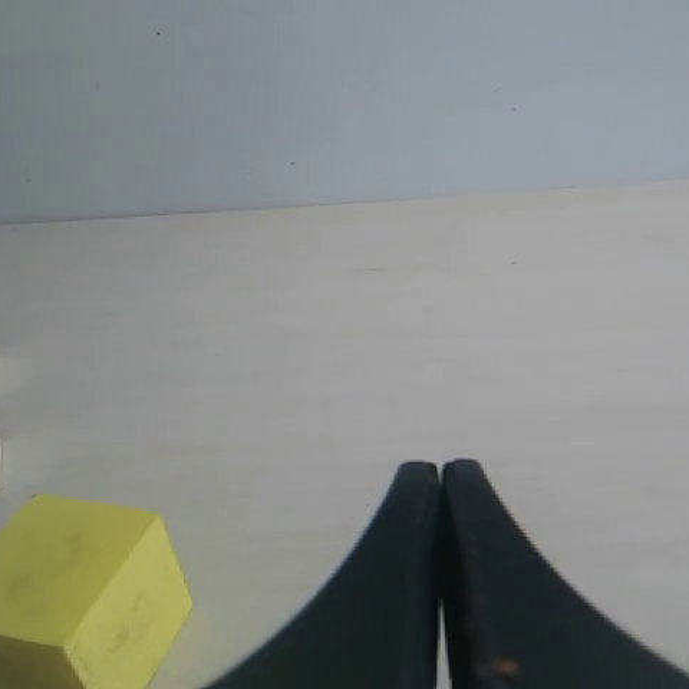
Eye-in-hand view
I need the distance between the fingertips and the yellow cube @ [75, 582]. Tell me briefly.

7.9 inches, roughly.

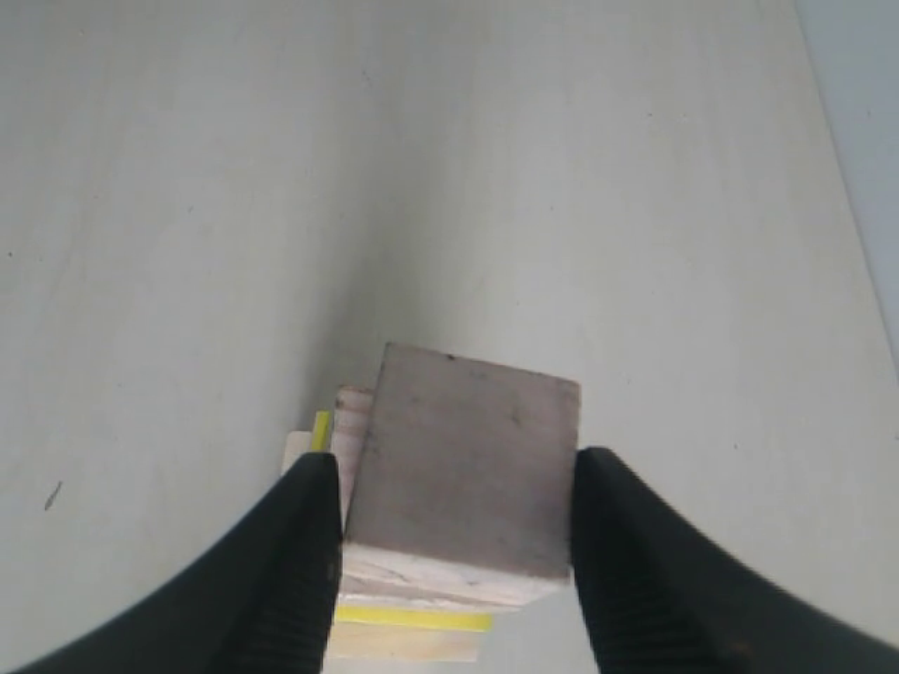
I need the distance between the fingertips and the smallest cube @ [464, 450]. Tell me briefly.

0.4 inches, roughly.

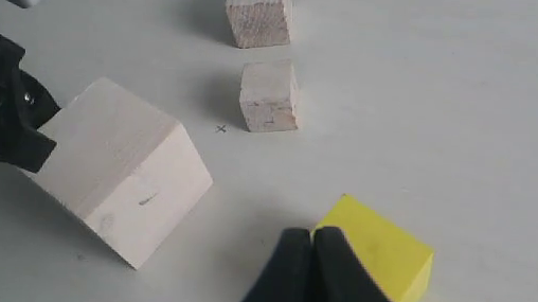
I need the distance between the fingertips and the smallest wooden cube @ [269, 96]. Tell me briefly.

10.7 inches, roughly.

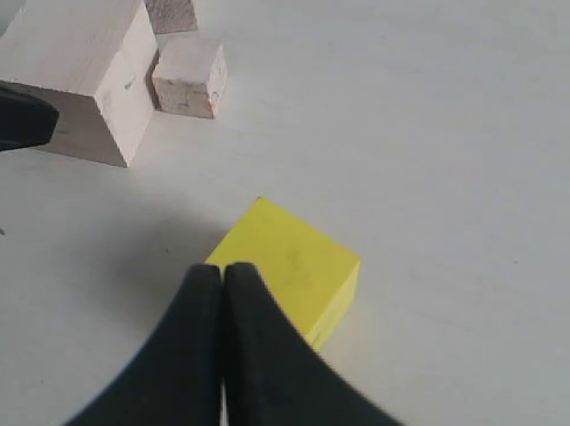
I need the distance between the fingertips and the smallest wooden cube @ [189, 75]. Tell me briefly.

10.8 inches, roughly.

